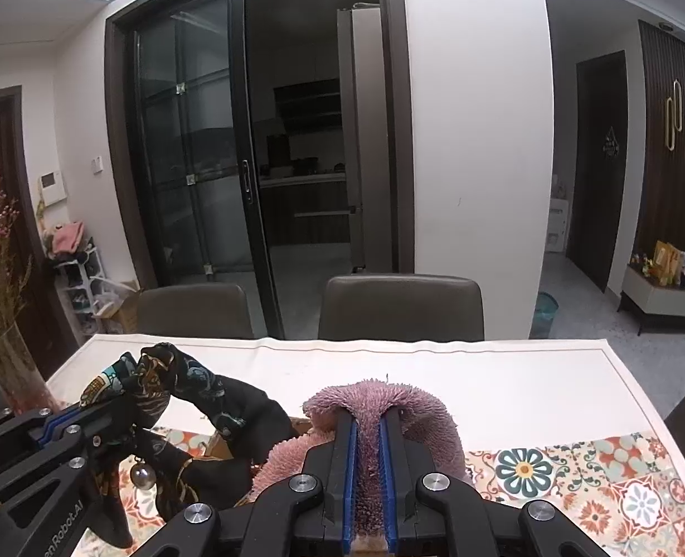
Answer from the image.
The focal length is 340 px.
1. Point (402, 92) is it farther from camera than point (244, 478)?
Yes
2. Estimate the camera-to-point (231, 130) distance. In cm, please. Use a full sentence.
In camera coordinates, point (231, 130) has a depth of 152.2 cm.
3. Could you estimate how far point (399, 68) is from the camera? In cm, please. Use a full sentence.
The depth of point (399, 68) is 117.9 cm.
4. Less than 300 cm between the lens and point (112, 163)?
Yes
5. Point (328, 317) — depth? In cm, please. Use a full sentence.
Looking through the camera, point (328, 317) is about 79.8 cm away.
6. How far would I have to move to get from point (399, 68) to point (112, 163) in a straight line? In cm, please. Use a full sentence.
The distance of point (399, 68) from point (112, 163) is about 154.6 cm.
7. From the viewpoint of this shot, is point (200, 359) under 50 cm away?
No
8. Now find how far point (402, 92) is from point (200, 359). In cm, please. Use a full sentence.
Between point (200, 359) and point (402, 92), the distance is 118.7 cm.
